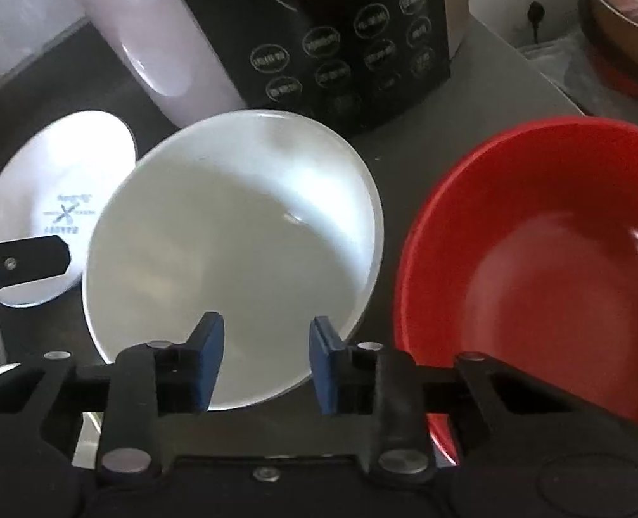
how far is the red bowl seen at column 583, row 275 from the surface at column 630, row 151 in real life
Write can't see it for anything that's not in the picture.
My estimate is 7 cm.
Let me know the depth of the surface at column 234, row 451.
The surface at column 234, row 451 sits about 25 cm away.
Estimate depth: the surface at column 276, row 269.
28 cm, roughly.
